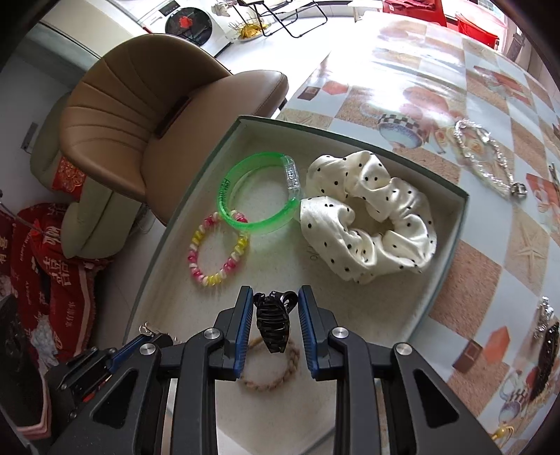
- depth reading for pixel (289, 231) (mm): 169
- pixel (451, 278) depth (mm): 117
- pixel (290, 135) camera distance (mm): 167
